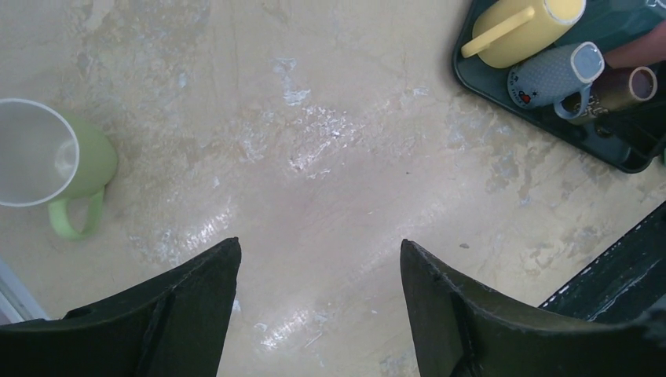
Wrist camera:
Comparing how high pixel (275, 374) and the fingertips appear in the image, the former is lower.
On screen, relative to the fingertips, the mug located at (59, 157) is higher.
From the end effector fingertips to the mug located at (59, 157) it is 13.7 in.
